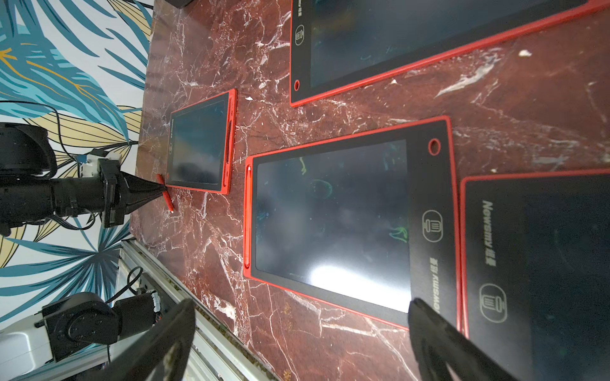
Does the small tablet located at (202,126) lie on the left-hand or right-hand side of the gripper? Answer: left
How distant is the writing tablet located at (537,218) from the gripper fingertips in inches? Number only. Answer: 5.5
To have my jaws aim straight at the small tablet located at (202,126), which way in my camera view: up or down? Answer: up
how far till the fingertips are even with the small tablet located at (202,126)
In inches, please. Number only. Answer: 11.8
